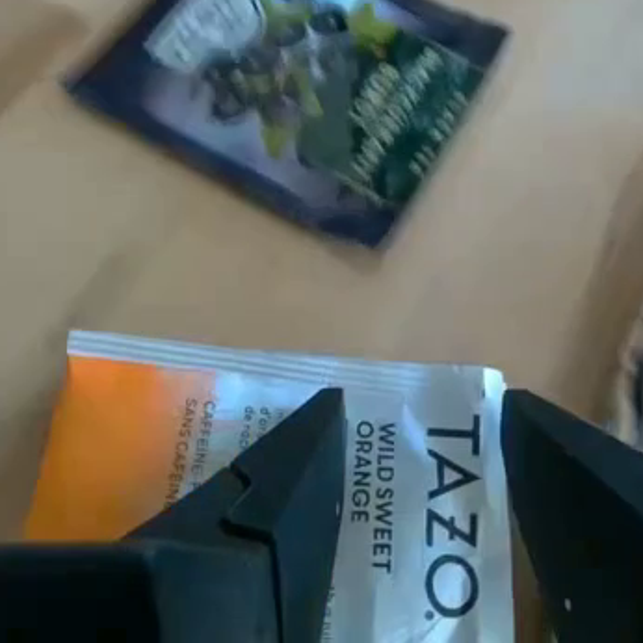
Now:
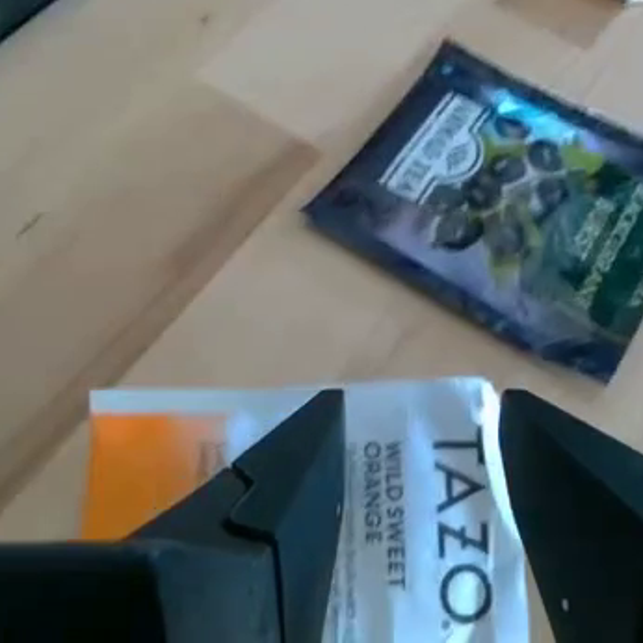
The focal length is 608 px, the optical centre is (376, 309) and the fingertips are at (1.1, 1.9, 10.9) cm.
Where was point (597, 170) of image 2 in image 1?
[385, 37]
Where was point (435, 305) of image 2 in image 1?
[207, 181]
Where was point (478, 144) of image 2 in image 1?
[257, 7]
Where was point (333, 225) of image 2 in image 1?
[97, 99]
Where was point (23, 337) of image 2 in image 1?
out of view
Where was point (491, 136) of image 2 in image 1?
out of view
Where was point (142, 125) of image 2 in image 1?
out of view
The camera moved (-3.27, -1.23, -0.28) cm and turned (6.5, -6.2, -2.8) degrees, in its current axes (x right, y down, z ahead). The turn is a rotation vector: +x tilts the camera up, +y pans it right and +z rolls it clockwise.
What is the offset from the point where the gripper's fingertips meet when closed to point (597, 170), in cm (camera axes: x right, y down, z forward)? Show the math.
Same point in image 1: (385, 37)
Lens distortion: small
Corrected for the turn = (385, 37) rotated by (-6.5, 6.2, 2.8) degrees = (461, 117)
Parallax in x = 461 - 597 = -136 px
Pixels from centre = 461 - 376 = 85 px
Depth = (focal length × move right - pixels from centre × move ahead) / parallax = (608 × (-3.27) - 85 × (-0.28)) / (-136) = (-1988.16 - (-23.8)) / (-136) = -1964.36 / (-136) = 14.4 cm
Right of the camera = (x - centre x) × depth / focal length = (597 - 376) × 14.4 / 608 = 5.2 cm
Down from the camera = (y - centre y) × depth / focal length = (170 - 309) × 14.4 / 608 = -3.3 cm
From the fingertips = (right, down, depth) - fingertips = (5.2, -3.3, 14.4) - (1.1, 1.9, 10.9) = (4.1, -5.2, 3.5) cm
Between the fingers? no
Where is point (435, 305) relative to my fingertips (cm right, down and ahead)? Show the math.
Same point in image 1: (207, 181)
Lens distortion: small
Corrected for the turn = (207, 181) rotated by (-6.5, 6.2, 2.8) degrees = (283, 248)
Parallax in x = 283 - 435 = -152 px
Pixels from centre = 283 - 376 = -93 px
Depth = (focal length × move right - pixels from centre × move ahead) / parallax = (608 × (-3.27) - (-93) × (-0.28)) / (-152) = (-1988.16 - 26.04) / (-152) = -2014.2 / (-152) = 13.3 cm
Right of the camera = (x - centre x) × depth / focal length = (435 - 376) × 13.3 / 608 = 1.3 cm
Down from the camera = (y - centre y) × depth / focal length = (305 - 309) × 13.3 / 608 = -0.1 cm
From the fingertips = (right, down, depth) - fingertips = (1.3, -0.1, 13.3) - (1.1, 1.9, 10.9) = (0.2, -2.0, 2.4) cm
Between the fingers? no
